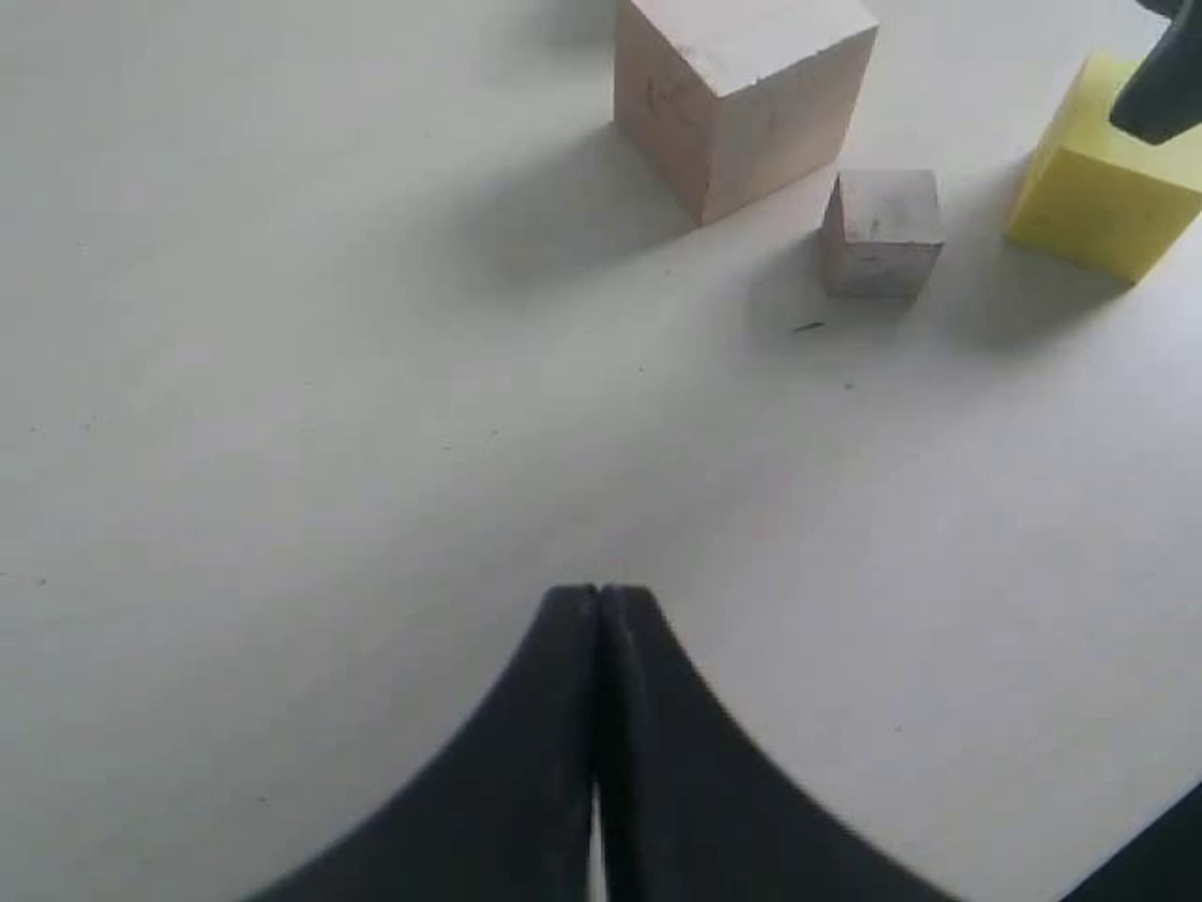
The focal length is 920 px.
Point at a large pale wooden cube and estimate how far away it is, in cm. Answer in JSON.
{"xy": [742, 96], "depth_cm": 36.8}
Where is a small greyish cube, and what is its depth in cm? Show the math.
Pixel: (883, 230)
Opposite edges: (881, 170), (881, 297)
Size in pixels = 297 - 170 = 127 px
Physical size ≈ 5.4 cm
Depth = focal length · physical size / size in pixels = 920 · 5.4 / 127 = 39.1 cm
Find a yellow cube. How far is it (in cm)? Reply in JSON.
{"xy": [1109, 168], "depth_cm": 37.3}
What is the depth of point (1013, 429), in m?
0.383
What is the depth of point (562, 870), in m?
0.062
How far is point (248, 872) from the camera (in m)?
0.312
